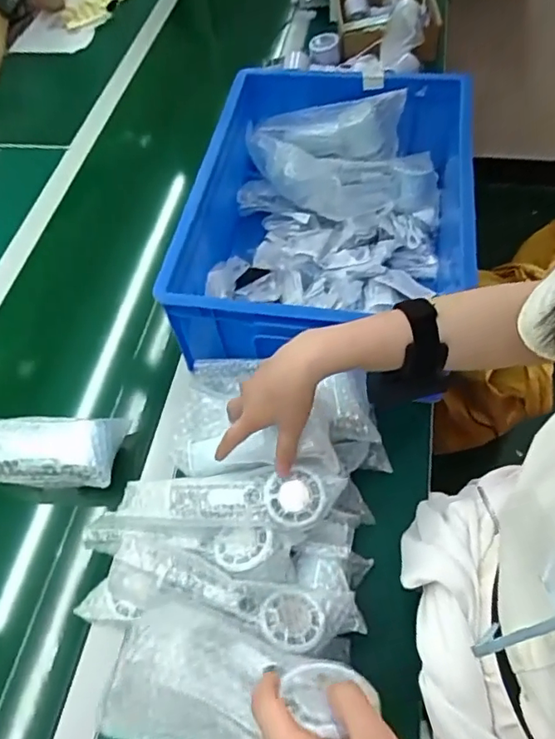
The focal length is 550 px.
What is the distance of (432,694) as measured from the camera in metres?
0.39

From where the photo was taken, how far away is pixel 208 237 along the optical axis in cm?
76.5

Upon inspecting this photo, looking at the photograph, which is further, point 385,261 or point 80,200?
point 80,200

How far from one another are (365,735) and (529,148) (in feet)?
5.86

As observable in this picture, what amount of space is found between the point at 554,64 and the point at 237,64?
93.4cm

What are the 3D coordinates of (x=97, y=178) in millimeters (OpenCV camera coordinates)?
(-454, -481, 1383)

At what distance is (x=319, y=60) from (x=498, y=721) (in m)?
1.08

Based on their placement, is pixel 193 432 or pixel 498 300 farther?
pixel 193 432

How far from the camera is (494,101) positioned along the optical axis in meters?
1.46

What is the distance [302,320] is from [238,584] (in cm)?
26.8

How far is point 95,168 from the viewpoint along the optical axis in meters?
1.34

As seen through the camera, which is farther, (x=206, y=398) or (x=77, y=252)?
(x=77, y=252)

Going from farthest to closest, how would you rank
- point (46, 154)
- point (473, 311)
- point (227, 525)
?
point (46, 154) > point (227, 525) > point (473, 311)

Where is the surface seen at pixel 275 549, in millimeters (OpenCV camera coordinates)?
(-2, 162, 493)

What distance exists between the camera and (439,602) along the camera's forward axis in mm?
399

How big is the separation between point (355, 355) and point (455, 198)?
1.496 feet

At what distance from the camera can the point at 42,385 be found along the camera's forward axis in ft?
4.77

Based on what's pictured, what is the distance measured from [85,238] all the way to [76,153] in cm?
42.4

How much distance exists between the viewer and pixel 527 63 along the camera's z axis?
1430mm

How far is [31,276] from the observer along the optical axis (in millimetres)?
1335

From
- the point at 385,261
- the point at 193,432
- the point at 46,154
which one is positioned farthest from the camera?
the point at 46,154

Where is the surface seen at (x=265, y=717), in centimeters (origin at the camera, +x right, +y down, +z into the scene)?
(-0.7, 19.2, 30.2)

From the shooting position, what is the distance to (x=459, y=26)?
130.1 cm
